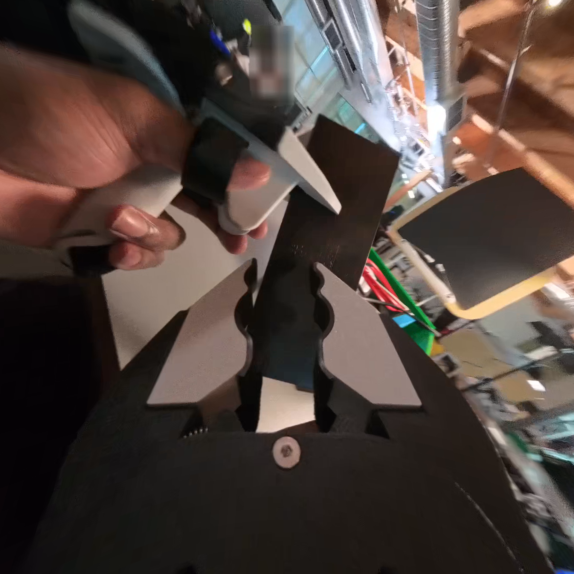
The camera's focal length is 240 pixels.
- What is the distance between the camera and pixel [497, 334]? Give it in millimeters. Leave out the unit.
= 4418
- In this photo, does pixel [516, 359] lie less than 3000 mm from the point the shot was taken from? True or false?
= true
- How far away does pixel [203, 360] sit from the point where this was shot? Give it in millimeters. Leave out the unit.
= 75
- Work out how far pixel [144, 152] is from the camera's viewpoint. Give it in millimeters. Leave out the unit.
= 111
- Pixel [50, 64]: less than 69 mm from camera? True or false?
= false
- What's the depth to pixel [450, 148]? Give it in millimeters. Leave out the unit.
= 4769
